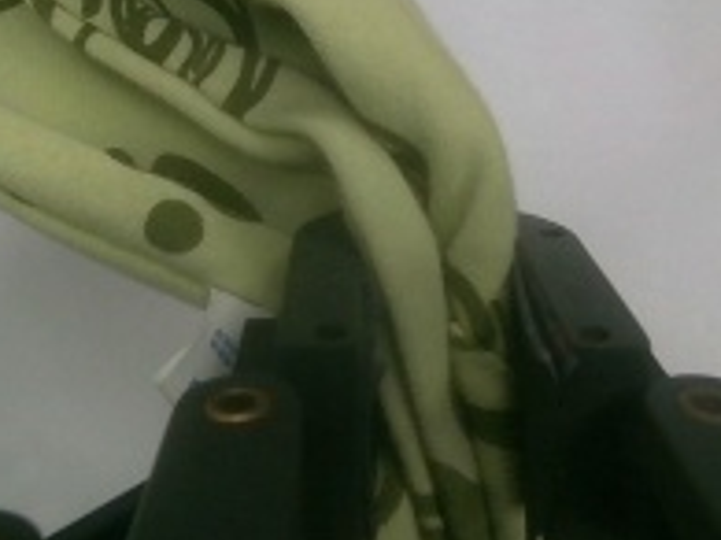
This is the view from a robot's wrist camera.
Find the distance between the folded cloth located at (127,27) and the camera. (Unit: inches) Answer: 4.0 in.
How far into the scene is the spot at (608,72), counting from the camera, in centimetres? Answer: 35.2 cm.
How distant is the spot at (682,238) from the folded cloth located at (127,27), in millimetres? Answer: 312 mm.
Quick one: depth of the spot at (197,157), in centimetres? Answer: 11.1 cm.
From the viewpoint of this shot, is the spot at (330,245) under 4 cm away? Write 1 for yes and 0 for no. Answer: 0
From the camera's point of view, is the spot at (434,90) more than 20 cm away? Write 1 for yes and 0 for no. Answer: 0
